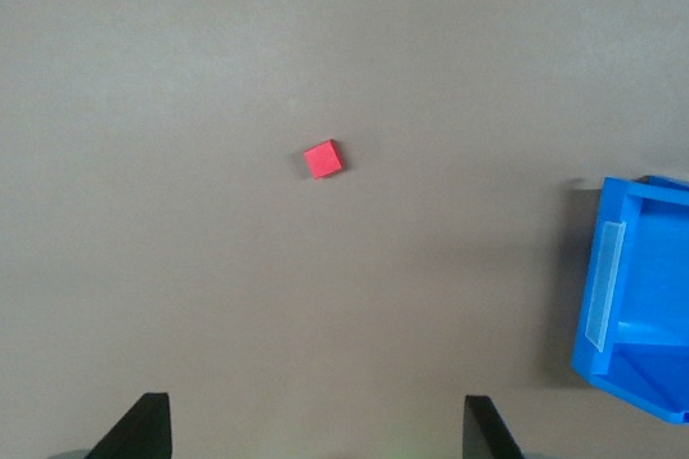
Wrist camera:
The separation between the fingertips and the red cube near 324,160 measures 44 centimeters.
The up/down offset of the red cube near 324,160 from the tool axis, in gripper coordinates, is 12 centimeters up.
